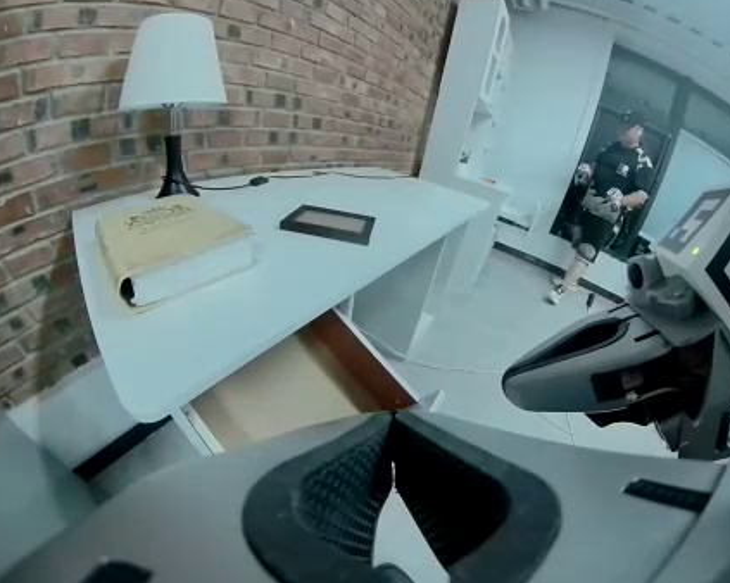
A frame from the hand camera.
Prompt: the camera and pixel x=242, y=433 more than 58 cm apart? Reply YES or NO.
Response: NO.

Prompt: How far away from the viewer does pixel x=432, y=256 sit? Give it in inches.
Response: Around 34.8 in.

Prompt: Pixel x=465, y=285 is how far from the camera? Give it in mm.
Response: Around 1726 mm.

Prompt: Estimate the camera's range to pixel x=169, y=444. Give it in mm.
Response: Around 698 mm.

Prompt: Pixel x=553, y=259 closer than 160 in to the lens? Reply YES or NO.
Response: YES.

